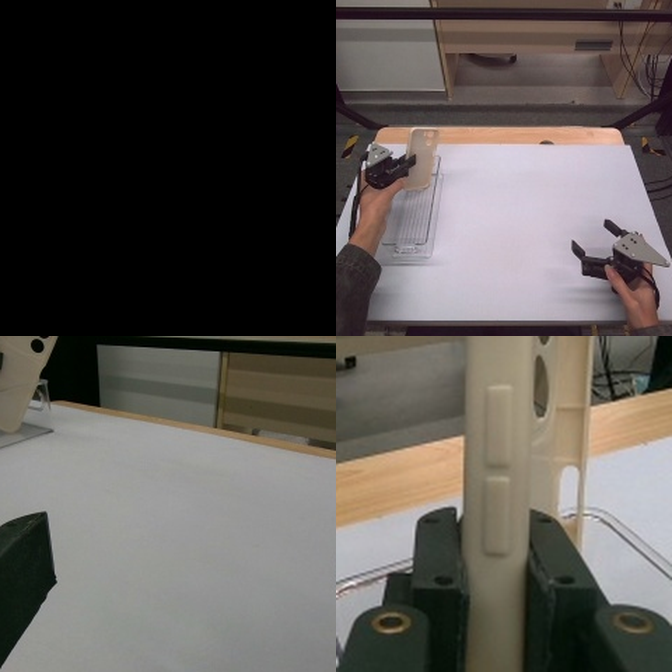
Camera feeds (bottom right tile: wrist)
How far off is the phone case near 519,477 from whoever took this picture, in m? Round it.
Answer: Approx. 0.08 m.
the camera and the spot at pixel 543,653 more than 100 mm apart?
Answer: No.
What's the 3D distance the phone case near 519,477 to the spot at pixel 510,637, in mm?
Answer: Approx. 29 mm.
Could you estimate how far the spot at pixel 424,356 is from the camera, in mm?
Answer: Approx. 2127 mm.
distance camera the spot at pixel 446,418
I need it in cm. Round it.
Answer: Approx. 169 cm.
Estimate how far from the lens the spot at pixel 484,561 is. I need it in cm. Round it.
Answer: Approx. 8 cm.
